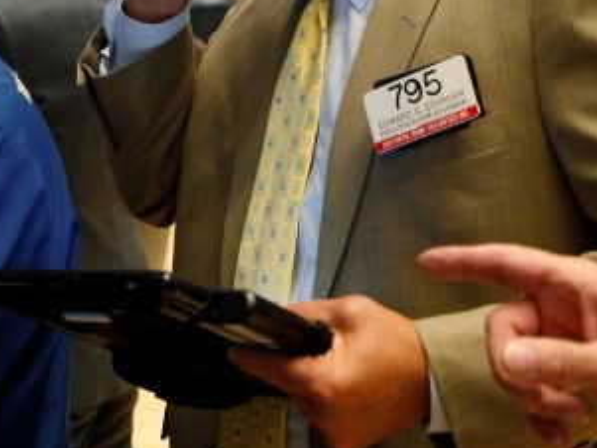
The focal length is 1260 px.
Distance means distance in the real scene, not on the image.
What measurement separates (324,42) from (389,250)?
0.99 feet

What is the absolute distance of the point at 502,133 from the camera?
53.0 inches

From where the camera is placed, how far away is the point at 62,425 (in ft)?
4.81

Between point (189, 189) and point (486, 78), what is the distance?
1.54 feet

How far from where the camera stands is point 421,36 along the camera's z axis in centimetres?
140

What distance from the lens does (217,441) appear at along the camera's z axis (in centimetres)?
153

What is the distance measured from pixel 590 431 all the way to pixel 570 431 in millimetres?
20

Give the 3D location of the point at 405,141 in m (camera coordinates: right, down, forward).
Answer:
(0.12, -0.09, 1.37)

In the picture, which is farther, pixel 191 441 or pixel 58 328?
pixel 191 441

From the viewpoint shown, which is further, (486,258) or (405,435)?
(405,435)

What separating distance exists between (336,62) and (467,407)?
19.7 inches

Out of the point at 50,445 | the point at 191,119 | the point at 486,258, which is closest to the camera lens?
the point at 486,258

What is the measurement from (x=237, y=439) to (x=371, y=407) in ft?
1.21

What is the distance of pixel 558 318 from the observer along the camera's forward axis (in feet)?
3.29

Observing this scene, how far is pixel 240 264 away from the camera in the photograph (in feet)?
4.96

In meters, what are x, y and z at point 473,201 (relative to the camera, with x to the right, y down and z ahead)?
(0.18, -0.02, 1.35)

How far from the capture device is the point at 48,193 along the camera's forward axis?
138 centimetres

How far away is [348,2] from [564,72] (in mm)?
337

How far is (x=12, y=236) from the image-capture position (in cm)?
129

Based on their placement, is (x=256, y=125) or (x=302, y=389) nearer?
(x=302, y=389)

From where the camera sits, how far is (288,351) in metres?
1.13

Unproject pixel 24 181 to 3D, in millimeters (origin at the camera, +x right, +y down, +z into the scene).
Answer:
(-288, -45, 1321)

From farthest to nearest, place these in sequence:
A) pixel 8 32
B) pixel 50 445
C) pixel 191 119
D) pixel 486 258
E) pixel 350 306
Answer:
pixel 8 32, pixel 191 119, pixel 50 445, pixel 350 306, pixel 486 258
